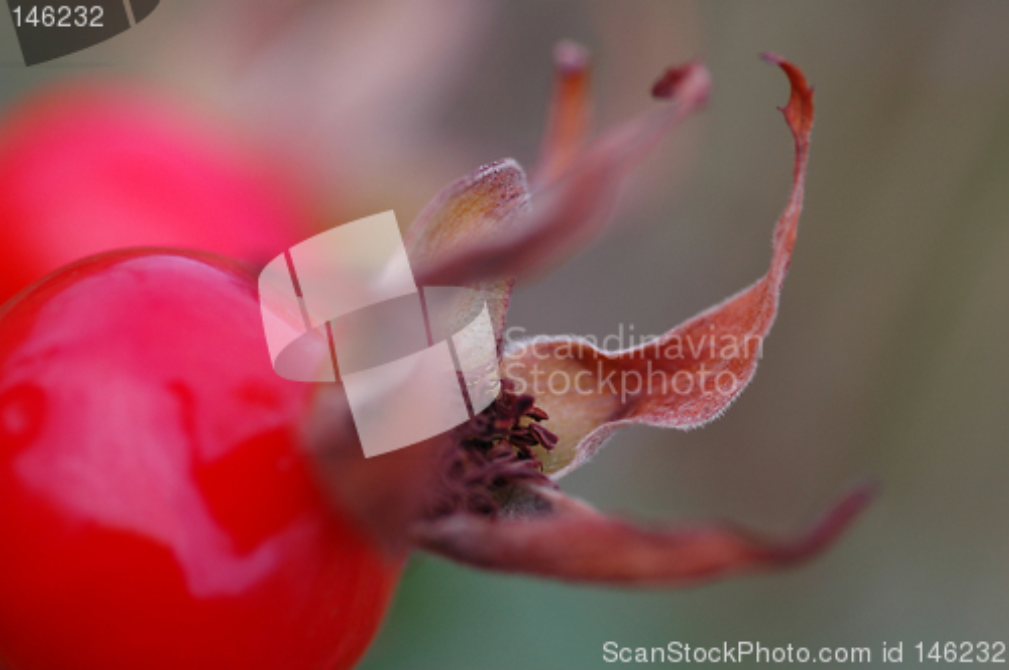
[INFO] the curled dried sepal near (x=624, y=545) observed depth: 4.6cm.
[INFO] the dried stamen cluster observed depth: 5.6cm.
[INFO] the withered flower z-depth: 5.9cm.
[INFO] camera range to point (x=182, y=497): 4.8cm.
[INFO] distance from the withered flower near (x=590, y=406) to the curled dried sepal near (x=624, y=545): 1.4cm.
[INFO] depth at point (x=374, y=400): 5.3cm.
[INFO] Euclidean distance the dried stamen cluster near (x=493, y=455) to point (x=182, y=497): 1.3cm.
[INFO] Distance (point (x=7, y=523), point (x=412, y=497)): 1.4cm.
